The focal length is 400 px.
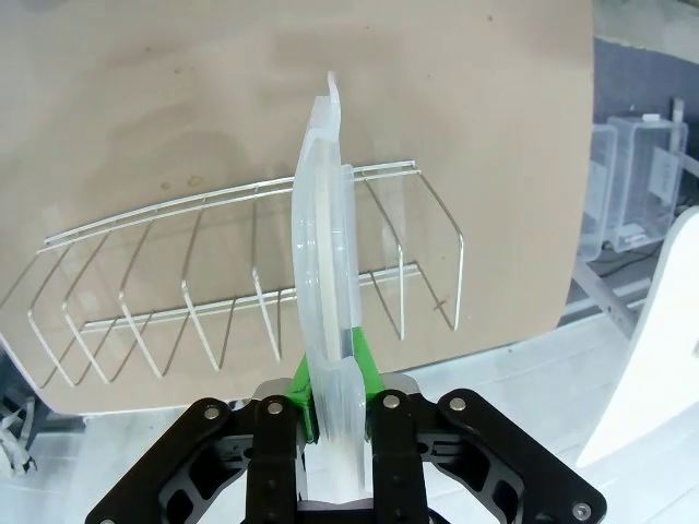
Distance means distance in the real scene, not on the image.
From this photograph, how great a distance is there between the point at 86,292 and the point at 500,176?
0.355 m

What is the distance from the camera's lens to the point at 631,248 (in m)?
1.435

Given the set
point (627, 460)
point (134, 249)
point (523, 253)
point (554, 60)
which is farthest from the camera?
point (627, 460)

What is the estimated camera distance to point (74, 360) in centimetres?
32.6

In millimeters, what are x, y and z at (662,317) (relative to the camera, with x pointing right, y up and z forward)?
(443, -69, 446)

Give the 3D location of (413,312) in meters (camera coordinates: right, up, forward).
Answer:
(0.052, -0.038, 0.344)

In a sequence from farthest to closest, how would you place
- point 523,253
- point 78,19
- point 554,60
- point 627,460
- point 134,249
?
1. point 627,460
2. point 523,253
3. point 134,249
4. point 554,60
5. point 78,19

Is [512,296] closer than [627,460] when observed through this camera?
Yes

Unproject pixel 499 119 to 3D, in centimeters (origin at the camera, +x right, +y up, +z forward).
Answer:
(10.6, 10.9, 26.1)

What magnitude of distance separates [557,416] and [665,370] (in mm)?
920

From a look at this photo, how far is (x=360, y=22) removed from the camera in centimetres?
21.8

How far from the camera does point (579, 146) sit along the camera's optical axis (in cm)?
28.0

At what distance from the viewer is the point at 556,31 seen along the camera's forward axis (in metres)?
0.227

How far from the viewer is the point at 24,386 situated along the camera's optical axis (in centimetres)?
137.4

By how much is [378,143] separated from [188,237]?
6.09 inches

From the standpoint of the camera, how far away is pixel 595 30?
0.782ft

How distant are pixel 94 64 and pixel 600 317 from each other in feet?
6.612

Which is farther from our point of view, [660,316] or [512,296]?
[660,316]

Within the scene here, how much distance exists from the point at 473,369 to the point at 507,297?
1.359 metres

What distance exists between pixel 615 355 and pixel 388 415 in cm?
183.5

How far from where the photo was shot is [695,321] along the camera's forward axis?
0.475m

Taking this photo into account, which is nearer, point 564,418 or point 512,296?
point 512,296

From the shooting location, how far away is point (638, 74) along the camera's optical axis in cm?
108.1
